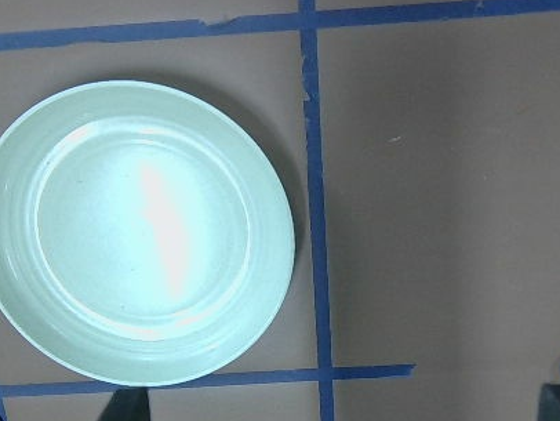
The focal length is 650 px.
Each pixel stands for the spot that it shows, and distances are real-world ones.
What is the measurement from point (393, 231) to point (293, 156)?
8.1cm

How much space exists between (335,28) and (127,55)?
0.125 metres

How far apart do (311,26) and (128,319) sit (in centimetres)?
22.1

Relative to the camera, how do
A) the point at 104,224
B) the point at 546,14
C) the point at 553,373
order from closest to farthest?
the point at 546,14 < the point at 104,224 < the point at 553,373

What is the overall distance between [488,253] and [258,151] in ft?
0.544

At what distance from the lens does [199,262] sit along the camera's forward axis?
0.420 metres

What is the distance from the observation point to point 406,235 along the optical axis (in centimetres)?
41.7

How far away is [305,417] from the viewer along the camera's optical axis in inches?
18.02

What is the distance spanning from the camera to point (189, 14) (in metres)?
0.384

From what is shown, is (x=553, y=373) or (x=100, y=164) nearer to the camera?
(x=100, y=164)

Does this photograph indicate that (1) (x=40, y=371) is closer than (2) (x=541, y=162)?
No

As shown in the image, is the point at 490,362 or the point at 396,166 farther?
the point at 490,362

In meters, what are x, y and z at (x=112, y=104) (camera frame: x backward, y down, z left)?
(-0.385, -0.062, 0.098)

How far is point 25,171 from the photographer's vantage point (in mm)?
400

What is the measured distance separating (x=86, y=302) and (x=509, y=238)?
0.281 meters

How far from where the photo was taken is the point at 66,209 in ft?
1.351

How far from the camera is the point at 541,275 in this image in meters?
0.421

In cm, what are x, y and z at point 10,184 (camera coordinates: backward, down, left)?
(-40.1, -1.6, 16.5)

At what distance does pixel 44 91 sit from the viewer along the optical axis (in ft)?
1.312

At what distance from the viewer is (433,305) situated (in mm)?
430

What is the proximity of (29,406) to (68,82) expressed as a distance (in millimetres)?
234

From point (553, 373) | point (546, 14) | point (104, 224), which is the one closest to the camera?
point (546, 14)

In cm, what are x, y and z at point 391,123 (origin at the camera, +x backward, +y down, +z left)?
(-39.8, -5.3, -6.8)
